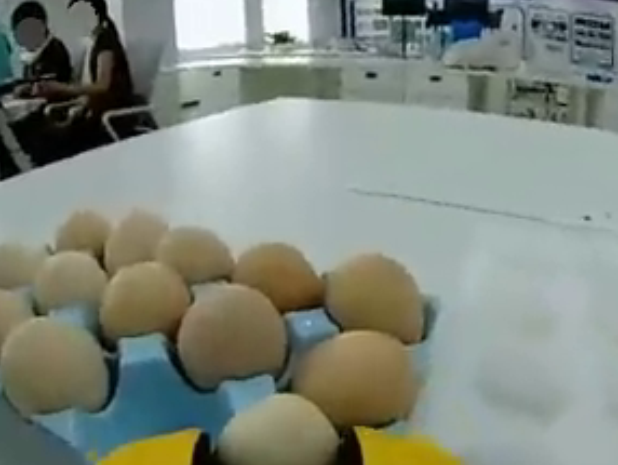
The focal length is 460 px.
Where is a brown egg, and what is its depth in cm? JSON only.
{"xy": [273, 267], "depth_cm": 20.1}
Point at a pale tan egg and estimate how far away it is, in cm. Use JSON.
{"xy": [50, 357], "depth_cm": 14.1}
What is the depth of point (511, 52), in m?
2.558
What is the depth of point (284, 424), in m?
0.110
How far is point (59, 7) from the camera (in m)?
4.438
